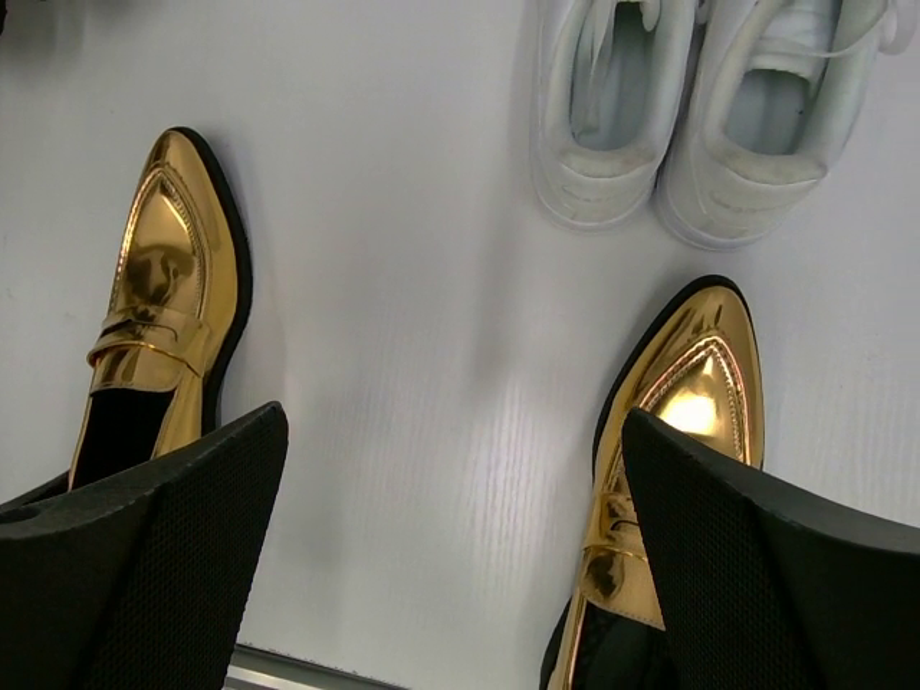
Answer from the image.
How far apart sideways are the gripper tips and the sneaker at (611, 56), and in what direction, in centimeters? Right by 7.9 centimeters.
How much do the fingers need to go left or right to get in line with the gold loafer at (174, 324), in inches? Left by 6.9 inches.
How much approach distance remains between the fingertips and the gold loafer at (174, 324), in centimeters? 14.8 centimeters.
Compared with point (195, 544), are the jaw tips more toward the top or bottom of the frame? Top.
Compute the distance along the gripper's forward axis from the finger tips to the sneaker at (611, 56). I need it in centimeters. 21.9 centimeters.
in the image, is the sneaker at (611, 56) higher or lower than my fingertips Higher.
